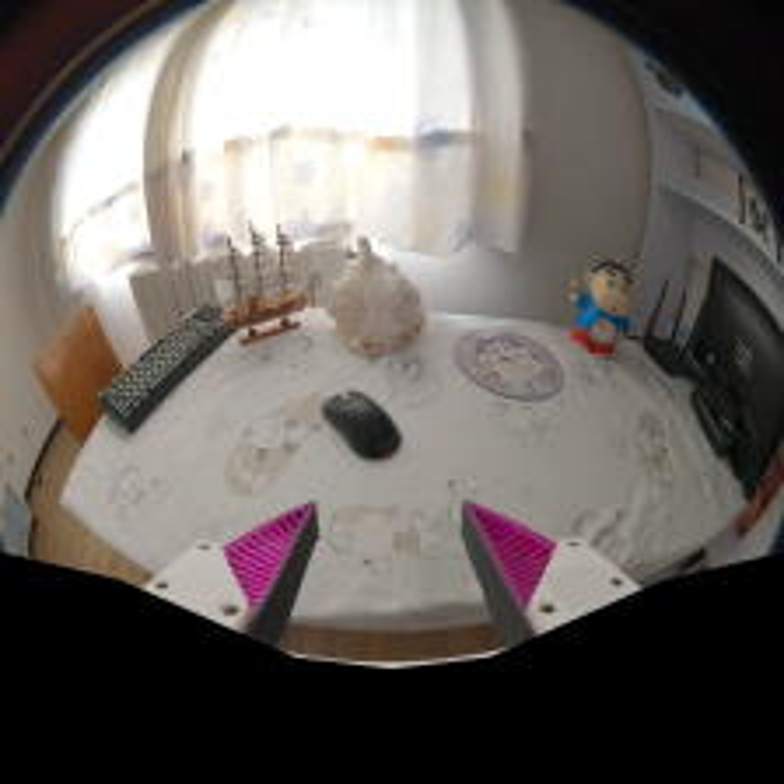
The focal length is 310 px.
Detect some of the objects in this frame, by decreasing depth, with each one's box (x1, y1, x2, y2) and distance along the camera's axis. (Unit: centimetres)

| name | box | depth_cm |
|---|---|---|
| white radiator | [130, 238, 354, 343] | 78.2 |
| purple round coaster | [455, 329, 564, 399] | 54.8 |
| wooden model ship | [224, 224, 322, 346] | 53.8 |
| cartoon boy figurine | [570, 259, 634, 357] | 52.2 |
| large white seashell | [326, 238, 427, 354] | 51.3 |
| black keyboard | [98, 304, 234, 434] | 40.8 |
| black computer mouse | [322, 388, 402, 458] | 40.6 |

